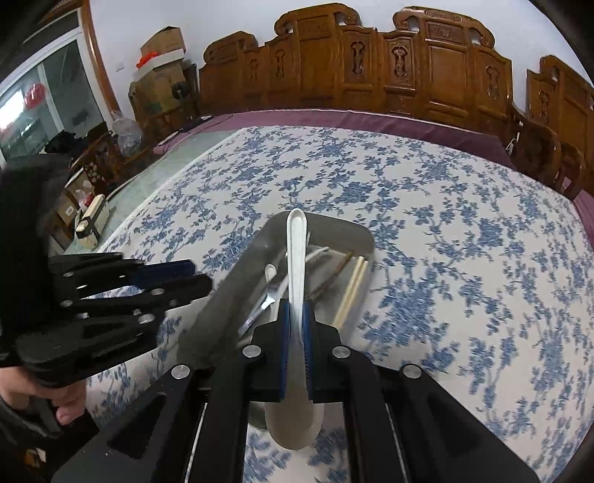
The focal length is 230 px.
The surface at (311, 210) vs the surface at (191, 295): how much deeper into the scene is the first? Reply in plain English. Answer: Something like 7.8 inches.
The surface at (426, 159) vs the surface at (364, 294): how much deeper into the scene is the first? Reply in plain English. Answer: Something like 6.3 inches.
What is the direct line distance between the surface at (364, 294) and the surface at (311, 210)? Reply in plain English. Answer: It's about 6.3 inches.
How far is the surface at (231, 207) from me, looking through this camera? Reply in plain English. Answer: I'd estimate 15.1 inches.
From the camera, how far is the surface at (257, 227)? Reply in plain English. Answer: Around 13.3 inches.
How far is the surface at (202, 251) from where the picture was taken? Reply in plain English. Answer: Roughly 12.8 inches.
